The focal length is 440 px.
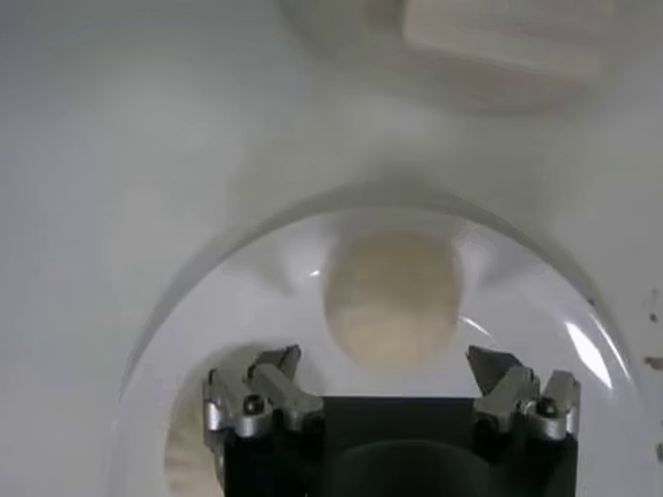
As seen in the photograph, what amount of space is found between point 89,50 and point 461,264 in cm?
28.4

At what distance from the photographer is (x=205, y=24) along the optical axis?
1.014 ft

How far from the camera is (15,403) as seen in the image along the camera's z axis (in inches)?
11.09

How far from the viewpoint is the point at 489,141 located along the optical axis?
0.29 m

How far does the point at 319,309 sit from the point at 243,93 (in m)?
0.15

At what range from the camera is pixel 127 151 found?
0.983 feet

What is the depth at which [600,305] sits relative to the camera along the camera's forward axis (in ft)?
0.91

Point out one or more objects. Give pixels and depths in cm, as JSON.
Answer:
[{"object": "baozi", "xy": [394, 296], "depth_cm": 24.9}]

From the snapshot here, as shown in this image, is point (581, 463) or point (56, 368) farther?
point (56, 368)

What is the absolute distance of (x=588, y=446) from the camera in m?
0.26

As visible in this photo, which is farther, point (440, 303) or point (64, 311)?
point (64, 311)

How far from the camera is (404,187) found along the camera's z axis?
0.29 meters

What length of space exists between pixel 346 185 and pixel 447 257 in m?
0.08

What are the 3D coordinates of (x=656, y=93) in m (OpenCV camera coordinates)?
(0.230, -0.109, 0.294)

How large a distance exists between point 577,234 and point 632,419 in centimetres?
11.8

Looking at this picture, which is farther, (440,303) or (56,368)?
(56,368)

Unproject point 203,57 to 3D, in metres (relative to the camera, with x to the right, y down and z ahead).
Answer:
(-0.086, -0.129, 0.306)

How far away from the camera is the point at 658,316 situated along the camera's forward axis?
0.906 feet
